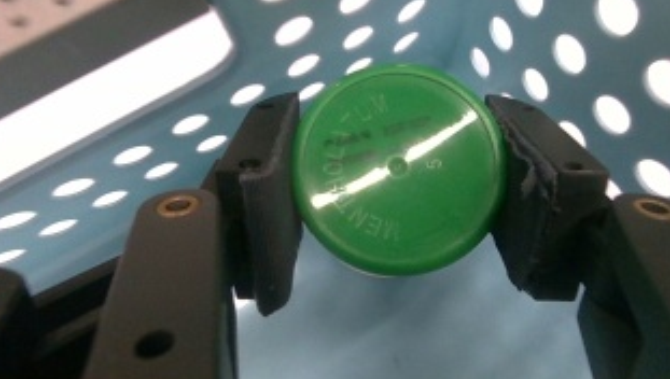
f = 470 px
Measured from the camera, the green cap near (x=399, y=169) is 8 centimetres away.
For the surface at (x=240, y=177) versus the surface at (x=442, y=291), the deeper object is the surface at (x=442, y=291).
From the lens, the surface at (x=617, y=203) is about 7 centimetres away.
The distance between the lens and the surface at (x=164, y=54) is 9 centimetres.
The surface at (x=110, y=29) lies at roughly 7 centimetres from the camera.
